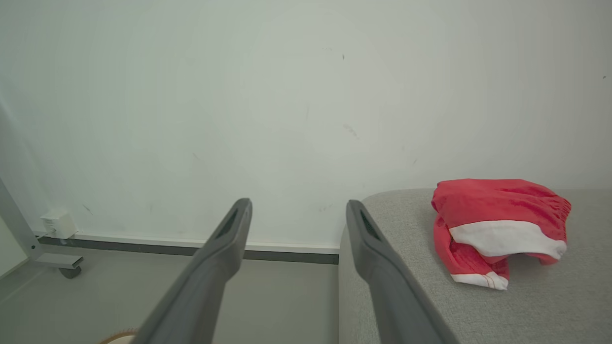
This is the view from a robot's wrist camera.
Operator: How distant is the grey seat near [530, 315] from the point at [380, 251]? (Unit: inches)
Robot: 10.0 inches
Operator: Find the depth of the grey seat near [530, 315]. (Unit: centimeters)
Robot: 21.0 centimeters
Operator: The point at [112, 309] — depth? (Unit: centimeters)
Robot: 62.9 centimeters
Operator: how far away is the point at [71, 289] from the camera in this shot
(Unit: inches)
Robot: 27.4 inches
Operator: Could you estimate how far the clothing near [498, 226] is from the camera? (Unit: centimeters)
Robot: 24.3 centimeters
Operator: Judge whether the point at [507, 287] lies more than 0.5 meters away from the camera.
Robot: no
